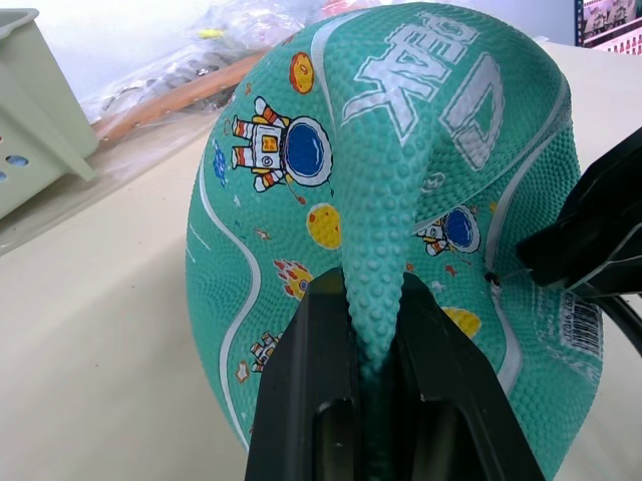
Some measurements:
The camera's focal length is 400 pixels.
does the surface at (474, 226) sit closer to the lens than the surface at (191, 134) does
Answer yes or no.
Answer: Yes.
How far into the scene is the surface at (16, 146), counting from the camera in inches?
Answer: 11.0 inches.
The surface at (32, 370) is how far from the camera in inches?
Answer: 8.4 inches.
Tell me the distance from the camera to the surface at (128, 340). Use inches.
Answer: 8.7 inches.
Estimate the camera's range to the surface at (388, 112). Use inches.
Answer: 2.7 inches.
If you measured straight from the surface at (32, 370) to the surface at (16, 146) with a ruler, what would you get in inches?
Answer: 6.5 inches.
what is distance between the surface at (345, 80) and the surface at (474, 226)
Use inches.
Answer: 3.0 inches.
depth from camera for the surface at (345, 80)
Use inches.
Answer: 3.1 inches.
